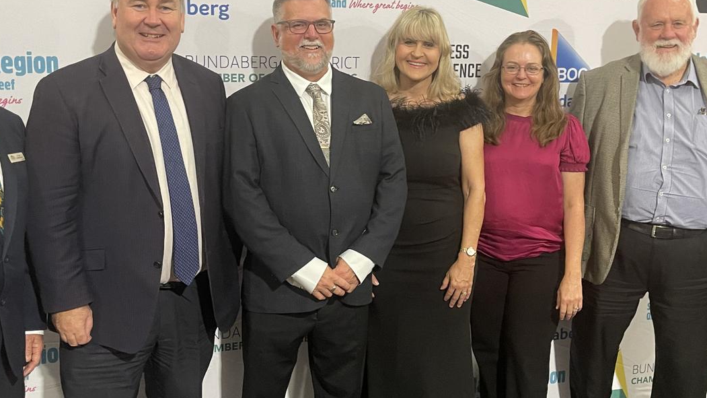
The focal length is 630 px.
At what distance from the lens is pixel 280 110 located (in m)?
2.19

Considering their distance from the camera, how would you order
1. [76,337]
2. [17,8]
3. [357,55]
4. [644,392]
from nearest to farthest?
1. [76,337]
2. [17,8]
3. [357,55]
4. [644,392]

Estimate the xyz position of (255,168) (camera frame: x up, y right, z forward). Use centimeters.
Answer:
(10, -34, 216)

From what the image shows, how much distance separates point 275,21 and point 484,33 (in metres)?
1.22

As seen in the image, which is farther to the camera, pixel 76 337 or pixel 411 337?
pixel 411 337

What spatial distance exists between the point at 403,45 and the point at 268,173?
837 mm

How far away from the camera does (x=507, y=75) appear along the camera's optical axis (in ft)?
8.88

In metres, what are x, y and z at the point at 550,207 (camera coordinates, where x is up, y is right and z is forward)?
(-0.03, 0.84, 2.72)

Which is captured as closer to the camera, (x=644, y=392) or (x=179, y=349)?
(x=179, y=349)

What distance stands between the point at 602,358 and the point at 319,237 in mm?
1641

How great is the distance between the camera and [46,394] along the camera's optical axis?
2696mm

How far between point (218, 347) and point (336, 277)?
101cm

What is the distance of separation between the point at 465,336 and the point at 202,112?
141 centimetres

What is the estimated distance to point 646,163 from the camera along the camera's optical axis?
9.21ft

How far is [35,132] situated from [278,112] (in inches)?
30.8

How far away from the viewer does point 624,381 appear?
11.9ft

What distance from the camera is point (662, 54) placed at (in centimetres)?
279

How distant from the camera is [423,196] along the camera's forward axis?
2.51 m

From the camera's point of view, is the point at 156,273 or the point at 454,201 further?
the point at 454,201

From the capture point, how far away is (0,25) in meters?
2.36

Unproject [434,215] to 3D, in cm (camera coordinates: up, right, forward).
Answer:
(-7, 32, 251)

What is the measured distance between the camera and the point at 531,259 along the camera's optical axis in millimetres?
2714

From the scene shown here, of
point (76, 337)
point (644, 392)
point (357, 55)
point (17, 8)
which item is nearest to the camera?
point (76, 337)
